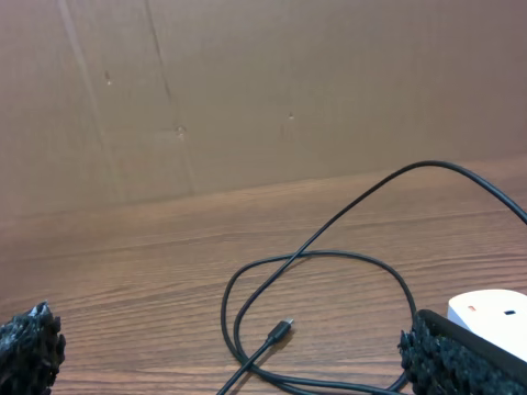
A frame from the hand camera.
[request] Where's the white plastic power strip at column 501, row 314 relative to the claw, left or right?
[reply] Confirmed: right.
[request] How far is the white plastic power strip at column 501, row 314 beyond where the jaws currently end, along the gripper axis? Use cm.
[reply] Approximately 14.0 centimetres.
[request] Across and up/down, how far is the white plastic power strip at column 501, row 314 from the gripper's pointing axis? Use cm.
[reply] It's 20.2 centimetres right and 12.6 centimetres down.
